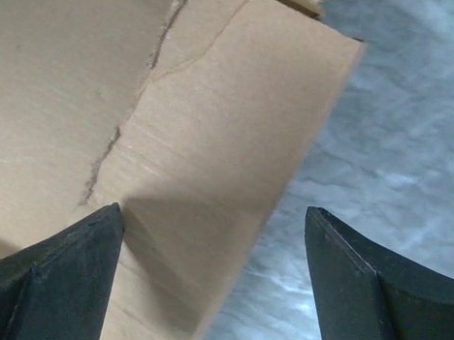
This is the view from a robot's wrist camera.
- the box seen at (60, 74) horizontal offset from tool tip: 74 mm to the left
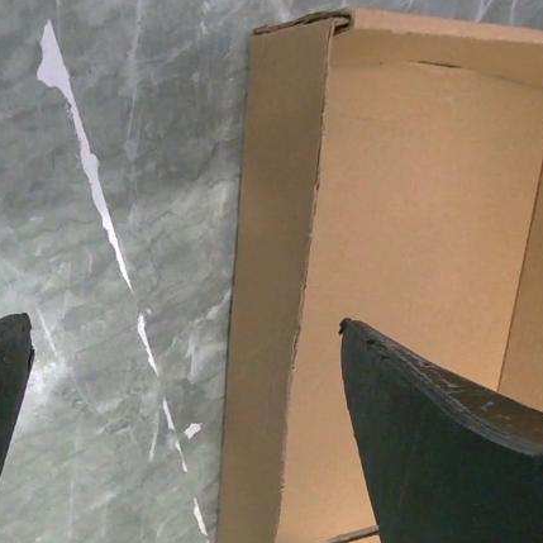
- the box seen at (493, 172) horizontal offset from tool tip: 151 mm to the right
